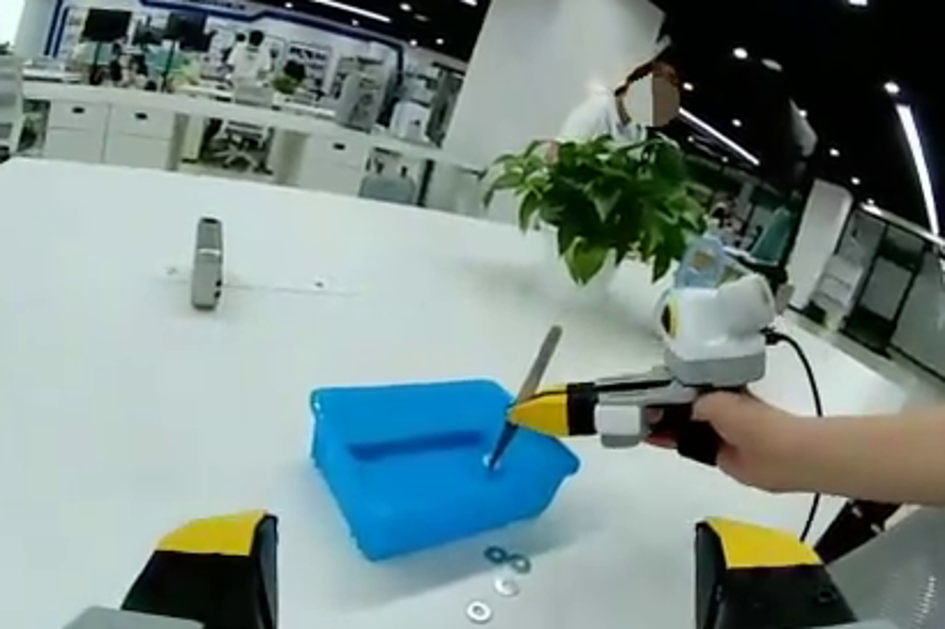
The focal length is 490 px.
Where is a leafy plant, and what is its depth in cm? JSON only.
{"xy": [616, 201], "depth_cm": 75.2}
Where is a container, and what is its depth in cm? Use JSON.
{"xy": [402, 450], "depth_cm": 36.1}
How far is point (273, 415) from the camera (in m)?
0.349
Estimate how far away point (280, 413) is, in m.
0.354
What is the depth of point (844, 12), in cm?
211.2
